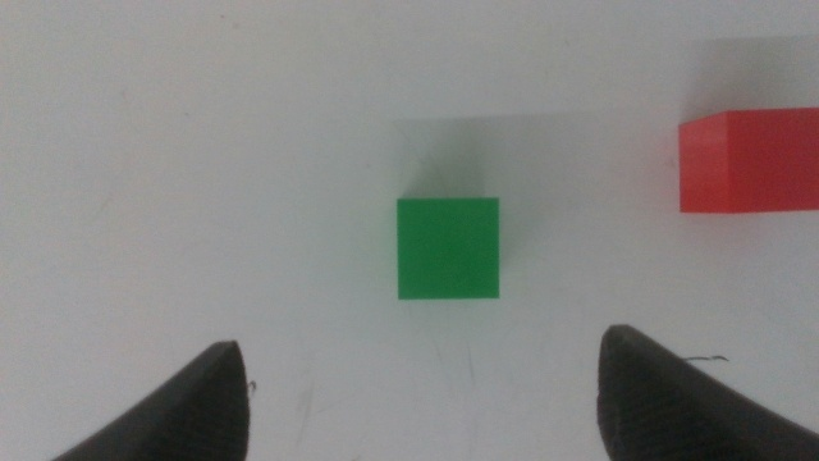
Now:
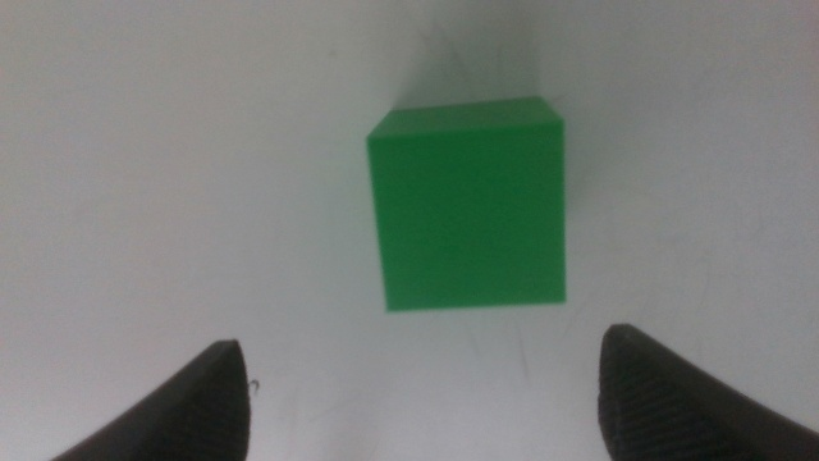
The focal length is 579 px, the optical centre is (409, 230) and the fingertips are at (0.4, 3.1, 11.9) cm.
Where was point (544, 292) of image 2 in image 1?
[488, 291]
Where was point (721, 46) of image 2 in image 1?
[581, 181]
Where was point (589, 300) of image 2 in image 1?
[513, 323]
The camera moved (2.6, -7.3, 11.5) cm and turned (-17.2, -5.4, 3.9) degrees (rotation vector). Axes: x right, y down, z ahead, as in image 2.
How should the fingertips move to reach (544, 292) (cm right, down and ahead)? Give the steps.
Same point in image 1: (488, 291)
Lens distortion: small
Without the rotation = (488, 291) rotated by (17.2, 5.4, -3.9) degrees = (545, 107)
Disparity in y = 107 - 292 = -185 px
Pixels from centre = 107 - 230 = -123 px
Depth = (focal length · move down - pixels from centre · move ahead) / disparity = (579 · (-7.3) - (-123) · 11.5) / (-185) = (-4226.7 - (-1414.5)) / (-185) = -2812.2 / (-185) = 15.2 cm
Right of the camera = (x - centre x) · depth / focal length = (544 - 409) · 15.2 / 579 = 3.5 cm
Down from the camera = (y - centre y) · depth / focal length = (292 - 230) · 15.2 / 579 = 1.6 cm
Offset = (right, down, depth) - fingertips = (3.5, 1.6, 15.2) - (0.4, 3.1, 11.9) = (3.1, -1.5, 3.3) cm
Would the fingertips close on that exact spot? no
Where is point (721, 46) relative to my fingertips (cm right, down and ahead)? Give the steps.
Same point in image 1: (581, 181)
Lens distortion: small
Without the rotation = (581, 181) rotated by (17.2, 5.4, -3.9) degrees = (649, -25)
Disparity in x = 649 - 721 = -72 px
Pixels from centre = 649 - 409 = 240 px
Depth = (focal length · move right - pixels from centre · move ahead) / disparity = (579 · 2.6 - 240 · 11.5) / (-72) = (1505.4 - 2760) / (-72) = -1254.6 / (-72) = 17.4 cm
Right of the camera = (x - centre x) · depth / focal length = (721 - 409) · 17.4 / 579 = 9.4 cm
Down from the camera = (y - centre y) · depth / focal length = (46 - 230) · 17.4 / 579 = -5.5 cm
Offset = (right, down, depth) - fingertips = (9.4, -5.5, 17.4) - (0.4, 3.1, 11.9) = (9.0, -8.6, 5.5) cm
Would the fingertips close on that exact spot? no
